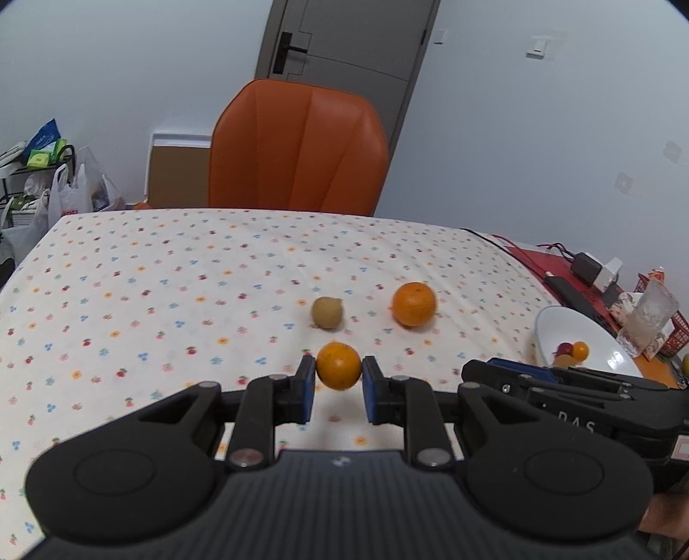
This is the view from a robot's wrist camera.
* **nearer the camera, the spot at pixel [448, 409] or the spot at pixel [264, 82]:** spot at pixel [448, 409]
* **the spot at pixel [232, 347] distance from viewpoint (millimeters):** 231
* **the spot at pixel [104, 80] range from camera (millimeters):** 1052
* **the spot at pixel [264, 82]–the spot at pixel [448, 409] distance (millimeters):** 945
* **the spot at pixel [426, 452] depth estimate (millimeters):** 62
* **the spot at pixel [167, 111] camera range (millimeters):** 1318
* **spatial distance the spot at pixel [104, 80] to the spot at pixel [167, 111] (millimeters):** 445
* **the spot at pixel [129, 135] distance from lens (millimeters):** 1308
